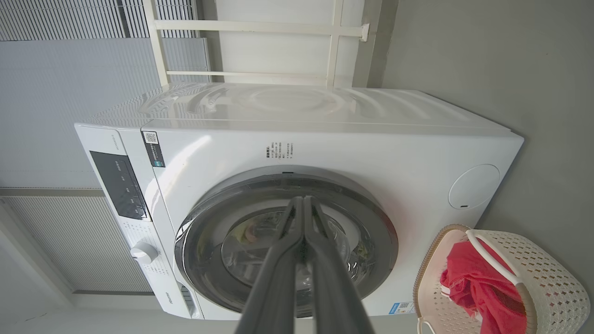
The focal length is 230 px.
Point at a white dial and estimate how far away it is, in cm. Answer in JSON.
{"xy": [143, 252], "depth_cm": 47.0}
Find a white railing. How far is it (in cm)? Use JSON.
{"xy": [335, 30], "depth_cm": 90.0}
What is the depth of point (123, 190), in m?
0.407
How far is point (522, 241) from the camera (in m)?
0.354
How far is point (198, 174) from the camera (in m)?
0.380
